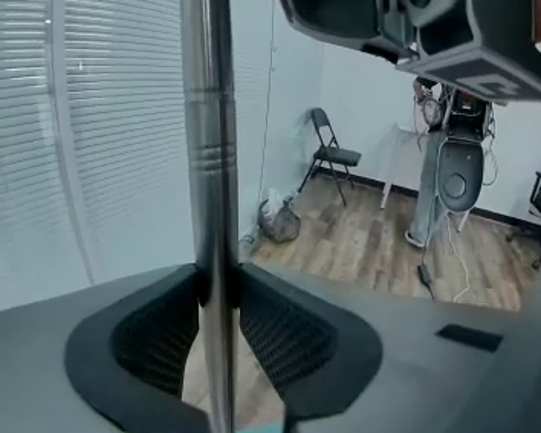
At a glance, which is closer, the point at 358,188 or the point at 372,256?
the point at 372,256

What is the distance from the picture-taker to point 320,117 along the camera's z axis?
6.313 feet

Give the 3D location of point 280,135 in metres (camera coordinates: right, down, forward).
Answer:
(0.076, -0.518, 1.442)

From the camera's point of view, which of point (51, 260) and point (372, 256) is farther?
point (372, 256)

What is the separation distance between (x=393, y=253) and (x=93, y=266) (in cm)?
161.8

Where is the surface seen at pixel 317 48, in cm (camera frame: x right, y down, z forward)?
(44.4, -132.8, 157.3)

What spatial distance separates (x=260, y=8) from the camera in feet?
2.640

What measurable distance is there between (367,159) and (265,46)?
66.39 inches

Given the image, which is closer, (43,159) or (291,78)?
(43,159)

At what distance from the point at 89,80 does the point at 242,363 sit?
1034 mm

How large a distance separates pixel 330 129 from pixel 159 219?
187.3cm

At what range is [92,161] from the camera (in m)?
0.489

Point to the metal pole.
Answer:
(210,115)

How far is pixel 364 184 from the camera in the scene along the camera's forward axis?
2.434m

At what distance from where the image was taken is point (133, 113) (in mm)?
537

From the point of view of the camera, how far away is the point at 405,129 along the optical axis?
162.1cm

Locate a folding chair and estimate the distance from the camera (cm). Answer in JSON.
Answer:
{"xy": [327, 156], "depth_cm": 187.6}

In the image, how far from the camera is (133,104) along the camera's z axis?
1.718ft

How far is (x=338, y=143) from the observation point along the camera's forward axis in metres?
2.261
